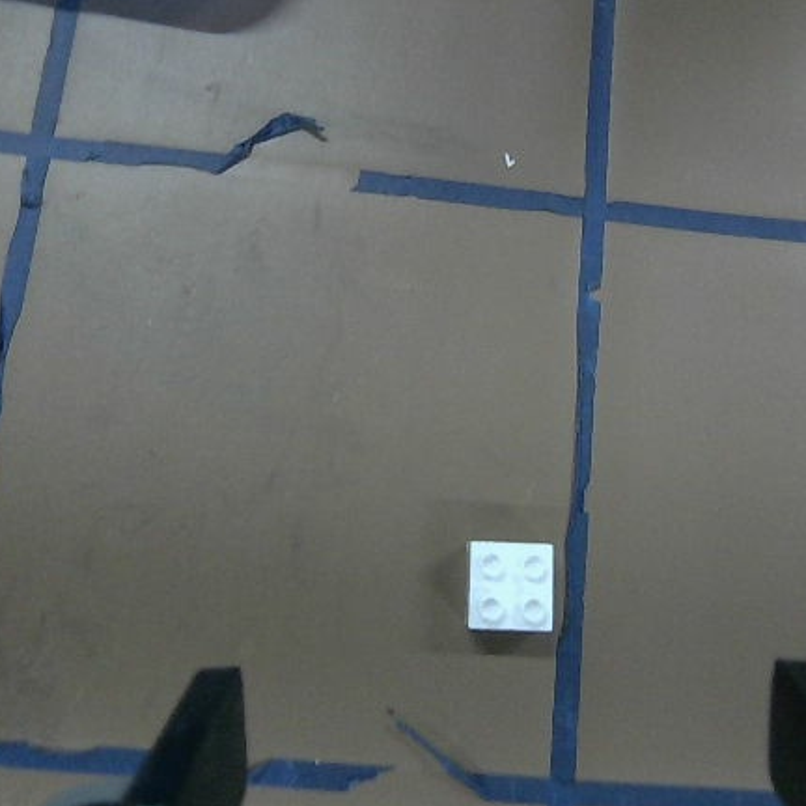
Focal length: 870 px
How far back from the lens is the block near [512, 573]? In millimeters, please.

approx. 326 millimetres

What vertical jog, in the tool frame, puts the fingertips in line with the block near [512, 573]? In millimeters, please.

36 millimetres down

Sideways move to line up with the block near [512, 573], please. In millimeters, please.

15 millimetres to the right

